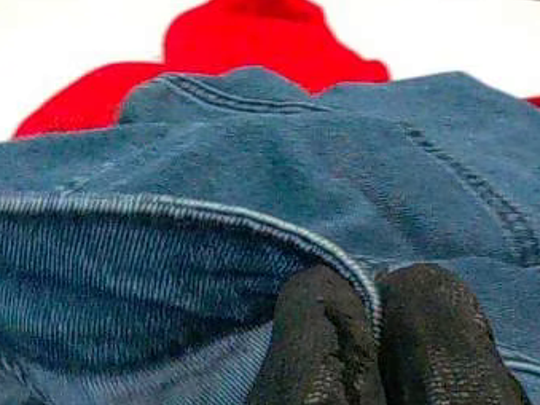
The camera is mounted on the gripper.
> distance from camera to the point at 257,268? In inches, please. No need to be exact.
4 inches
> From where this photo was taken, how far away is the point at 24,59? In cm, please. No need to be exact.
42 centimetres
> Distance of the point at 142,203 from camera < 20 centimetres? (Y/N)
Y
